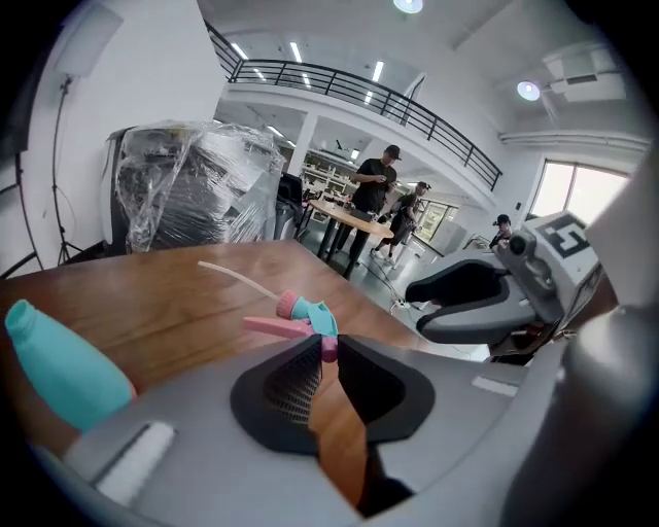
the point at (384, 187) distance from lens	186.3 centimeters
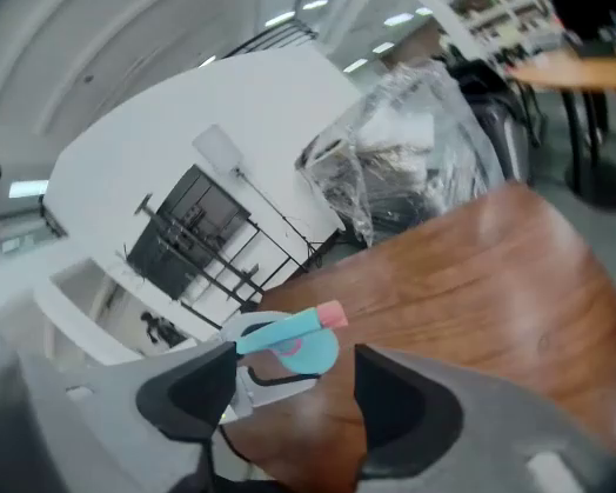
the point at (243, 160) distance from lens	146.5 centimeters
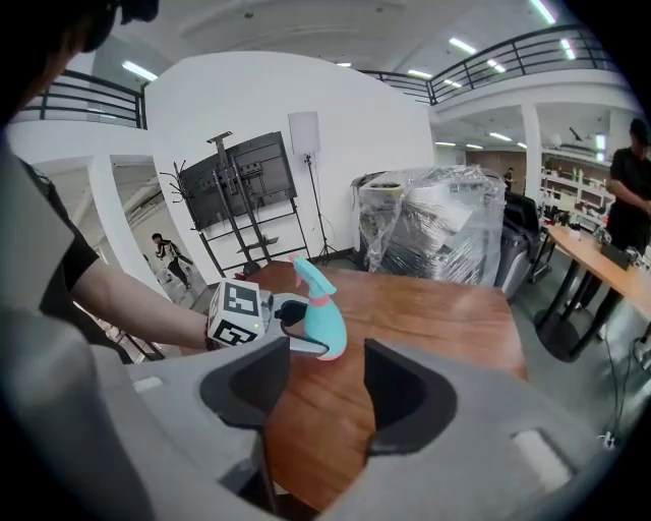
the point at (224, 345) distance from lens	18.5 centimeters
